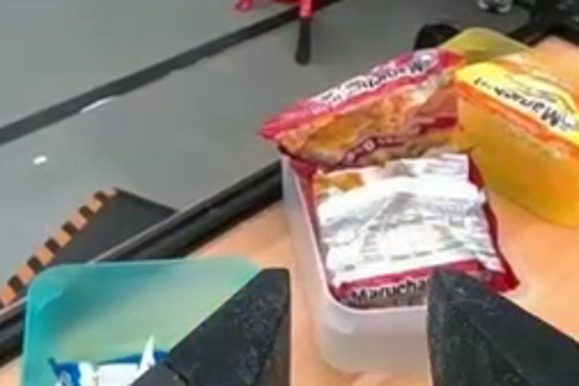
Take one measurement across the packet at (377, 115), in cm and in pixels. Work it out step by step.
Real size ~ 11.5 cm
Edges: (280, 148), (452, 91)
Size in the image = sqrt((452 - 280)**2 + (148 - 91)**2) = 181 px
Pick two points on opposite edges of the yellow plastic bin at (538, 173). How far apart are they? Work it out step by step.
Real size ~ 11.6 cm
Edges: (511, 198), (568, 73)
Size in the image = sqrt((568 - 511)**2 + (198 - 73)**2) = 137 px
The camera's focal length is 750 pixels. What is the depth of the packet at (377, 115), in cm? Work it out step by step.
Distance = focal length * real size / size in the image = 750 * 11.5 / 181 = 47.7 cm
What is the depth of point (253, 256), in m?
0.52
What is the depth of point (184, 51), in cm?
227.7
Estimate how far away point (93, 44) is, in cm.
225.7
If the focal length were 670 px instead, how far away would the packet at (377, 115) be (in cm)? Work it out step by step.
Distance = focal length * real size / size in the image = 670 * 11.5 / 181 = 42.6 cm
